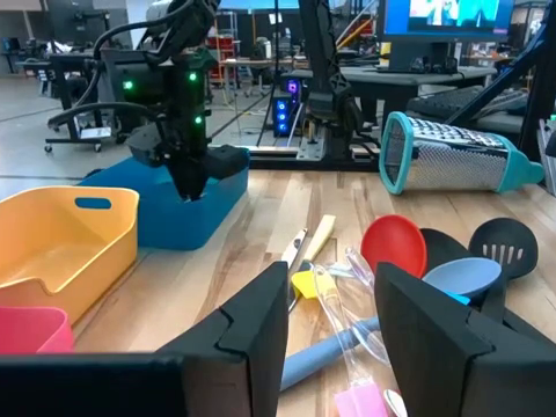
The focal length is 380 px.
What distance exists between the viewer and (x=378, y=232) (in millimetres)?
371

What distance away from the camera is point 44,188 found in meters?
0.44

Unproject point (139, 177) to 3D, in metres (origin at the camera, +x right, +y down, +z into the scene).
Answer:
(-0.186, -0.041, 0.518)

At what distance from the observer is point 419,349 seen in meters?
0.07

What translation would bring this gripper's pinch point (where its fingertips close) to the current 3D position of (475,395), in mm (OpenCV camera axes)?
(14, 8, -54)

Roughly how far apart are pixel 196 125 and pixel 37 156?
9.659ft

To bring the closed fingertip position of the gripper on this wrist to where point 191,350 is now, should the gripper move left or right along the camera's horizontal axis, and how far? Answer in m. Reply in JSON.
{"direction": "left", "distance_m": 0.030}

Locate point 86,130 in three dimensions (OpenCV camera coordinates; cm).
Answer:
(-161.3, -65.9, 324.7)

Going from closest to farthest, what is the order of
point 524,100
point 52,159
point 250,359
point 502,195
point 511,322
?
point 250,359 → point 511,322 → point 502,195 → point 524,100 → point 52,159

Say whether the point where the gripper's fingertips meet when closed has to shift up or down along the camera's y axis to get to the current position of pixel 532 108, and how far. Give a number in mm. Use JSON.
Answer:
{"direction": "up", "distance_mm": 190}

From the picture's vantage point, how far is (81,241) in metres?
0.46

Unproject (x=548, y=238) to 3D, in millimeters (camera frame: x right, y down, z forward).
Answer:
(314, 34, 415)

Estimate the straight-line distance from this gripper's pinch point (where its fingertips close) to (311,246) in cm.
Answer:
28.8

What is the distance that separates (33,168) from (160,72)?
2735 millimetres

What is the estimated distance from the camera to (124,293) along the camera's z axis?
36.2 centimetres

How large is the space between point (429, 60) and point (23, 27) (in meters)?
4.82

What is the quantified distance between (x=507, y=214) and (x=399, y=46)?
68.3 cm

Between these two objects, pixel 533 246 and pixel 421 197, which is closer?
pixel 533 246

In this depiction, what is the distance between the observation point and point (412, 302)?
77mm

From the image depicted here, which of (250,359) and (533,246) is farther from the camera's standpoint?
(533,246)

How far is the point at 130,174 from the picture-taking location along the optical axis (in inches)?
20.34

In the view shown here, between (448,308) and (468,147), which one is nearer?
(448,308)

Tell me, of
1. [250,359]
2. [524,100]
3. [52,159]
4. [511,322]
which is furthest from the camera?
[52,159]

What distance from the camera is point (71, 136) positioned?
10.269ft

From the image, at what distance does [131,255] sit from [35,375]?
1.260 feet

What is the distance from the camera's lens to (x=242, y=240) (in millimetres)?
429

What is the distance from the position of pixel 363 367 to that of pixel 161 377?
0.828 ft
